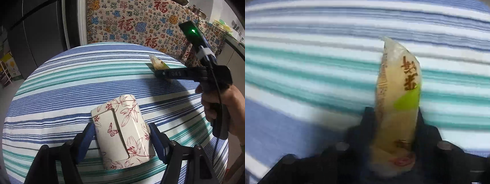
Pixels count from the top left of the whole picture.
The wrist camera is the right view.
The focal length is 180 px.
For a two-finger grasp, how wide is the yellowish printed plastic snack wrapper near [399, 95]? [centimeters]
2.8cm

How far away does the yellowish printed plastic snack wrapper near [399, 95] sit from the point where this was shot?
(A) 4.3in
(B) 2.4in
A

